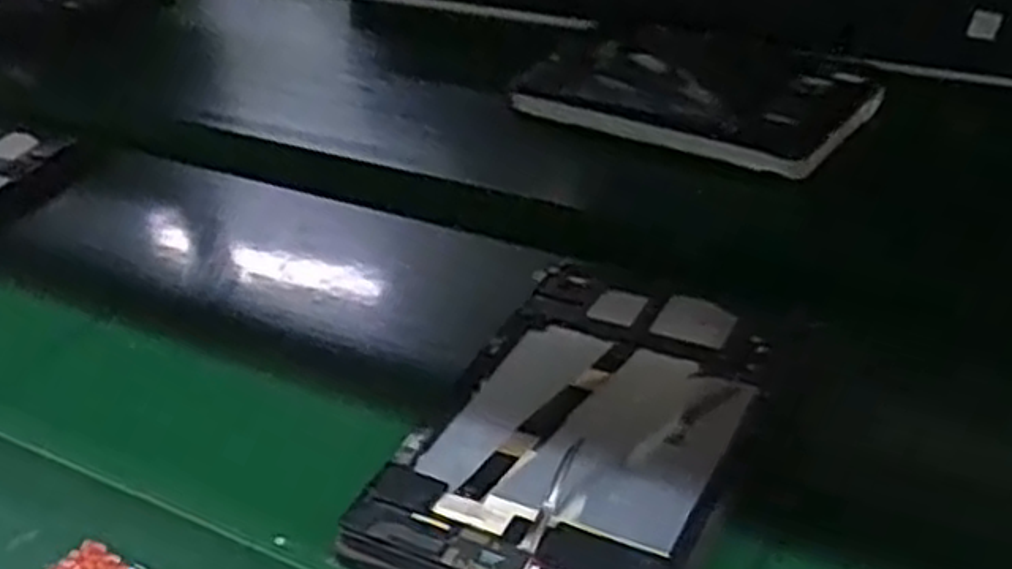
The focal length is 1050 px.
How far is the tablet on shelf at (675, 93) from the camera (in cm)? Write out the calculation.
Endpoints: (548, 56), (858, 131)
Physical size ≈ 24.6 cm
Size in the image = sqrt((858 - 548)^2 + (131 - 56)^2) = 319 px
Distance = focal length * physical size / size in the image = 1050 * 24.6 / 319 = 81.0 cm
